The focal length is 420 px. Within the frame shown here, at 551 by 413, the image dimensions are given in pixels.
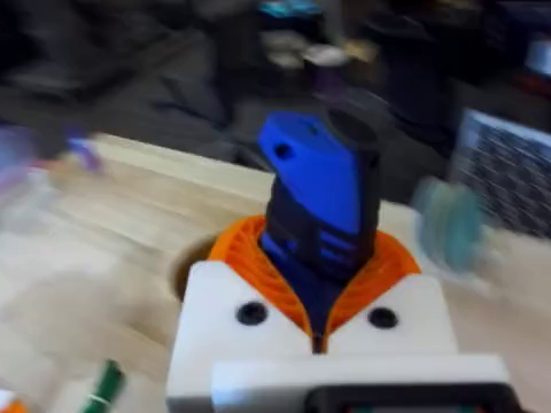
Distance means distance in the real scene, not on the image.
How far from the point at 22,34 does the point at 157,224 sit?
4482 mm

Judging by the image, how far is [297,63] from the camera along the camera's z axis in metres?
3.298

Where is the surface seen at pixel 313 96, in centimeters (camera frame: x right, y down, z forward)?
(30.0, -85.0, 322.4)

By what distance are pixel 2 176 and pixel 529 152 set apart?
1539mm

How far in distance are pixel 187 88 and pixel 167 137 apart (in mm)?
1028

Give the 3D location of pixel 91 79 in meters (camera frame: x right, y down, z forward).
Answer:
(-1.628, -1.130, 3.852)

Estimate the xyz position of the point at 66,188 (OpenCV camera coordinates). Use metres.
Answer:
(-0.449, -0.039, 0.941)

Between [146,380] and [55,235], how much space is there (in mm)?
399

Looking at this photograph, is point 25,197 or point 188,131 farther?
point 188,131

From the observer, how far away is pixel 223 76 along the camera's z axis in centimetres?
184.7

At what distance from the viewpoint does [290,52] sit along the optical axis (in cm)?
328.2

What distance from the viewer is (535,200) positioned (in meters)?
1.452

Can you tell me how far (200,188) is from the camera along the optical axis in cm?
87.2

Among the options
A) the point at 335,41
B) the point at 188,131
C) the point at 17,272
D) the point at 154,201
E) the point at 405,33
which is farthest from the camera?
the point at 335,41

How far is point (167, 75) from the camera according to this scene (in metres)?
3.968

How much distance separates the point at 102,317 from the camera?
64.3 centimetres

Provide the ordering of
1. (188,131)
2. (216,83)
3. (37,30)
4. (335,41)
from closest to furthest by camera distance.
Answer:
(216,83), (188,131), (335,41), (37,30)

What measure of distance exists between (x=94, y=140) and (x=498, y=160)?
53.56 inches

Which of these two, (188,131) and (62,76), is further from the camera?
(62,76)

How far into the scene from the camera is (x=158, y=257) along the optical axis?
728mm

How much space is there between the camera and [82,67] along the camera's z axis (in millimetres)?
4123

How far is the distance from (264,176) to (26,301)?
18.18 inches

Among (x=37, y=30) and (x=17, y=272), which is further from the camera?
(x=37, y=30)
